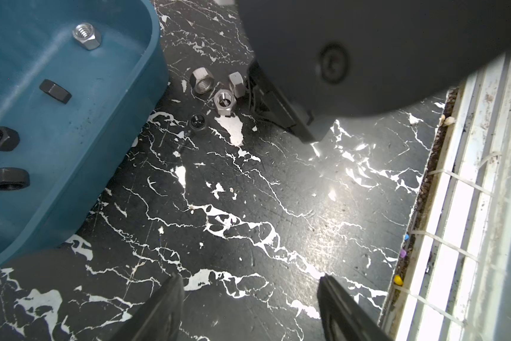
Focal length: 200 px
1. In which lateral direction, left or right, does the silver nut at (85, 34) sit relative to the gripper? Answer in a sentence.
Measured against the claw, the silver nut at (85, 34) lies left.
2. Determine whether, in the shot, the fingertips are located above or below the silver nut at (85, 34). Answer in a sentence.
In the shot, the fingertips are below the silver nut at (85, 34).
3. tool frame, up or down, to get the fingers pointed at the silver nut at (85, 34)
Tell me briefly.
The gripper should go up.
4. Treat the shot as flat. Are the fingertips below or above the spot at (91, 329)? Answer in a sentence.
In the shot, the fingertips are above the spot at (91, 329).
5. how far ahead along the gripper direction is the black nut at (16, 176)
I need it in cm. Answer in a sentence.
The remaining forward travel before the fingers are even with the black nut at (16, 176) is 10 cm.
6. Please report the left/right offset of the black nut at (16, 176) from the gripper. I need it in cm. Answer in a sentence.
Compared with the fingertips, the black nut at (16, 176) sits off to the side by 22 cm left.
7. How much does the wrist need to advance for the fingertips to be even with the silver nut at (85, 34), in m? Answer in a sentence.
The approach-axis offset between the TCP and the silver nut at (85, 34) is 0.20 m.
